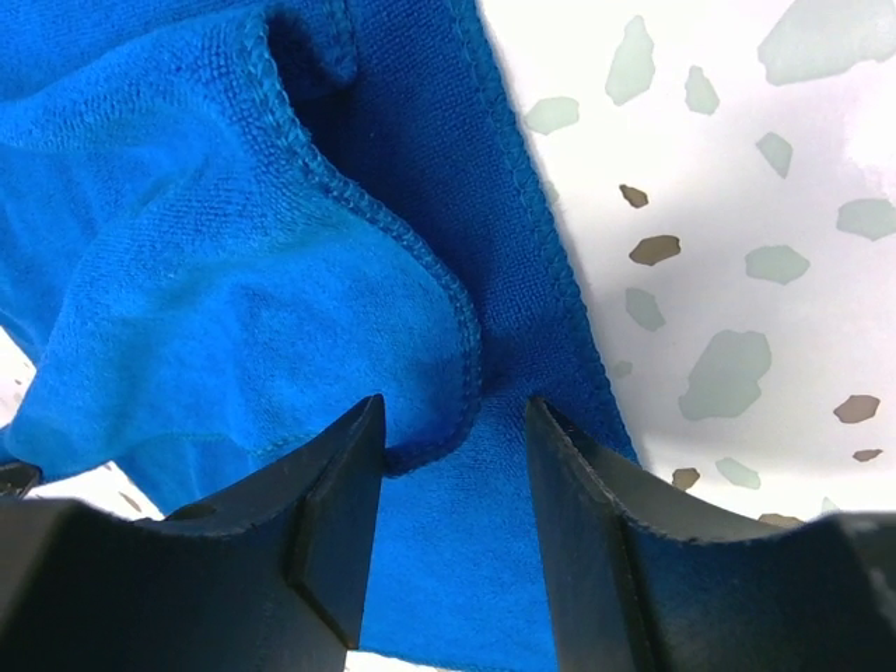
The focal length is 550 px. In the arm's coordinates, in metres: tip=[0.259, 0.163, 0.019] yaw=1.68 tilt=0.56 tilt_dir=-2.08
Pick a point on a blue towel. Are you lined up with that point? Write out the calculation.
Blue towel: pixel (275, 216)
Spot straight below the gripper: (460, 402)
Error right in the picture: about -0.040 m
Error up in the picture: about 0.053 m
Picture right, in the arm's axes = (cos(yaw), sin(yaw)) = (cos(1.68), sin(1.68)) = (-0.109, 0.994)
Picture up, in the arm's axes = (-sin(yaw), cos(yaw)) = (-0.994, -0.109)
Move = error right * picture right + error up * picture up = -0.040 * (-0.109, 0.994) + 0.053 * (-0.994, -0.109) = (-0.048, -0.046) m
Target = tip + move = (0.259, 0.163) + (-0.048, -0.046) = (0.211, 0.117) m
Distance to move = sqrt((-0.048)^2 + (-0.046)^2) = 0.066 m
Lined up (within 0.02 m)? 0.066 >= 0.02, so no
